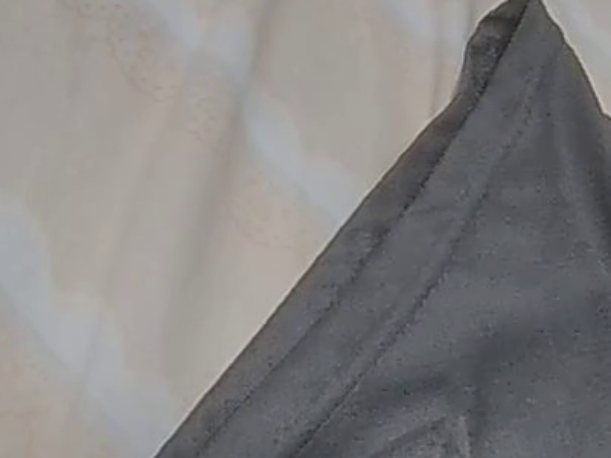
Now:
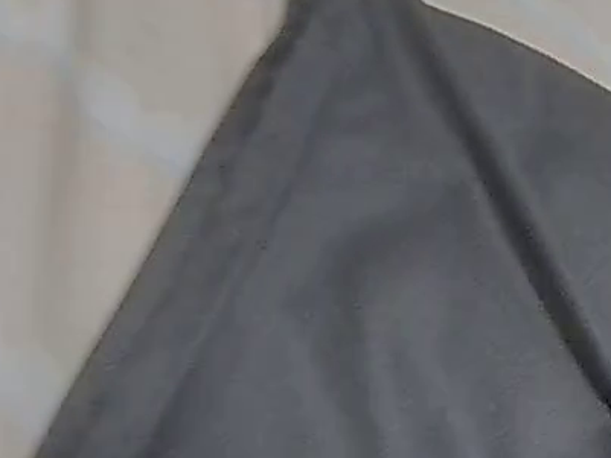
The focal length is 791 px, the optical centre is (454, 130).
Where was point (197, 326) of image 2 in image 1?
[326, 389]
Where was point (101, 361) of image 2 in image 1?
[219, 404]
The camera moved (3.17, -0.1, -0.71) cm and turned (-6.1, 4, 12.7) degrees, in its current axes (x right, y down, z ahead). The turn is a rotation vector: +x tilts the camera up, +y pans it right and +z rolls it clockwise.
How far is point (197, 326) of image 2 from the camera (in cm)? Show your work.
Match in image 1: (326, 389)
Lens distortion: too large to triangulate
Estimated depth ~ 17.7 cm
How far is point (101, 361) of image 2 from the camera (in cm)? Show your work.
Match in image 1: (219, 404)
Lens distortion: too large to triangulate
Estimated depth ~ 16.6 cm
